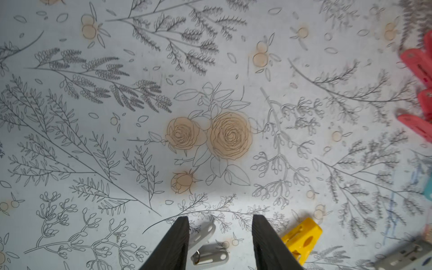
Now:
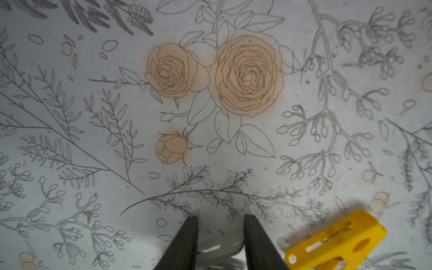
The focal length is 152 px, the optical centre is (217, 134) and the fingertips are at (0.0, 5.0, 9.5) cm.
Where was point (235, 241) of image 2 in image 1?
[227, 247]
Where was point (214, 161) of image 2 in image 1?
[210, 190]
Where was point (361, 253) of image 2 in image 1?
[308, 247]
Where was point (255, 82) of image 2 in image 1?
[235, 139]
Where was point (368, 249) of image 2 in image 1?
[312, 244]
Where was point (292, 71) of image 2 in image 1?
[257, 132]
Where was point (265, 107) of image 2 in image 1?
[242, 153]
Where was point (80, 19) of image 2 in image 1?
[124, 103]
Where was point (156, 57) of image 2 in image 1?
[172, 125]
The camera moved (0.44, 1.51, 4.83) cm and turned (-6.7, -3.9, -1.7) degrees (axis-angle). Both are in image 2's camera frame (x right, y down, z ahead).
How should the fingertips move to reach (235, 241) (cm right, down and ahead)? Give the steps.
In image 1: (227, 247)
Lens distortion: small, but non-square pixels can throw off triangulation
Depth by eye ≈ 9.3 cm
Right of the camera ≈ 1.1 cm
Down from the camera ≈ 6.1 cm
From the fingertips = (right, down, depth) - fingertips = (1.1, 6.1, 9.3) - (0.0, 5.0, 9.5) = (1.1, 1.1, -0.2) cm
Between the fingers? yes
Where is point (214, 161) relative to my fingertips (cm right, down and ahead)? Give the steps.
In image 1: (210, 190)
Lens distortion: small
With the camera's turn undone = (210, 190) rotated by (6.7, 3.9, 1.7) degrees = (219, 170)
Parallax in y = 170 - 161 = 9 px, too small to triangulate
Depth by eye ≈ 8.9 cm
Right of the camera = (x - centre x) × depth / focal length = (214 - 217) × 8.9 / 152 = -0.2 cm
Down from the camera = (y - centre y) × depth / focal length = (161 - 134) × 8.9 / 152 = 1.6 cm
From the fingertips = (right, down, depth) - fingertips = (-0.2, 1.6, 8.9) - (0.0, 5.0, 9.5) = (-0.2, -3.4, -0.6) cm
Between the fingers? no
